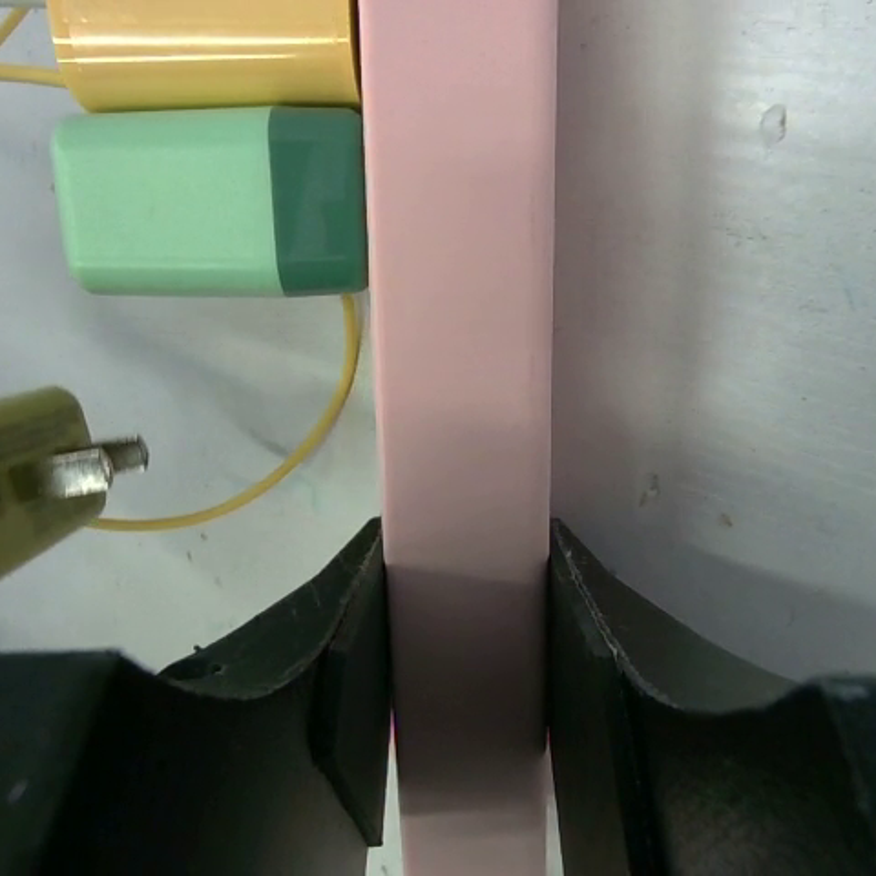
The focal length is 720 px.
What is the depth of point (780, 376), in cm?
11.4
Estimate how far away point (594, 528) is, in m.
0.142
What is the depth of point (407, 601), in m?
0.115
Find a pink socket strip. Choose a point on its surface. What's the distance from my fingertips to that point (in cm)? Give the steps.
Where the fingertips would meet: at (471, 536), depth ≈ 14.9 cm
Pink socket strip: at (457, 72), depth ≈ 9.4 cm
Ahead = object depth - fingertip depth = 9.4 - 14.9 = -5.5 cm
Right of the fingertips ≈ -0.1 cm
Down from the fingertips ≈ -6.7 cm
Total distance = √(ahead² + right² + down²) = √((-5.5)² + (-0.1)² + (-6.7)²) = 8.7 cm
